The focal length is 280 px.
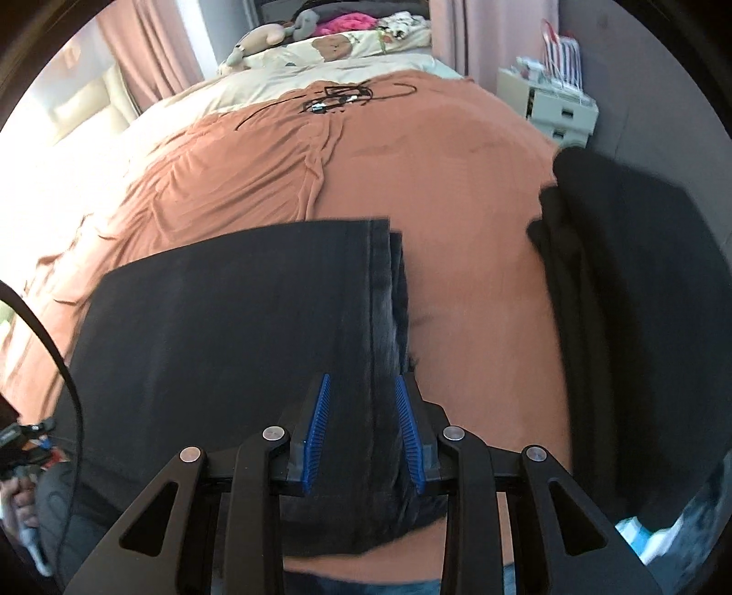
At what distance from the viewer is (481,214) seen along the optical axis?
0.316 meters

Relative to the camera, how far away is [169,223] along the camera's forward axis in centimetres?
46.2

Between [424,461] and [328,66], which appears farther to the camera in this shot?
[328,66]

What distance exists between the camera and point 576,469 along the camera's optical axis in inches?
5.75

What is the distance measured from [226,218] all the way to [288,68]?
1251 millimetres

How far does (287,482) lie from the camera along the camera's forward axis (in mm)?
62

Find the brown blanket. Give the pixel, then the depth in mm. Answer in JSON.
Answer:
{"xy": [457, 182], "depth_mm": 357}

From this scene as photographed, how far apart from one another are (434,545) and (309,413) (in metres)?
0.150

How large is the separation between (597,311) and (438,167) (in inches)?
12.16

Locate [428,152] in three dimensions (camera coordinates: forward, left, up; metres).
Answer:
(0.417, -0.113, 0.264)

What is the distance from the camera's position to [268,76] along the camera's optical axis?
1020mm

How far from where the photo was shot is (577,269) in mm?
209

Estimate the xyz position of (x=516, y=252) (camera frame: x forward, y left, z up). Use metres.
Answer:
(0.276, -0.169, 0.065)

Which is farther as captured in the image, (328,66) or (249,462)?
(328,66)

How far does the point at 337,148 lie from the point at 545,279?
0.426m

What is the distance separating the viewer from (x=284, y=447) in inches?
2.88

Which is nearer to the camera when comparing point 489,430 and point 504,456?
point 504,456

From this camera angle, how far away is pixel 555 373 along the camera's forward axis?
0.655 feet
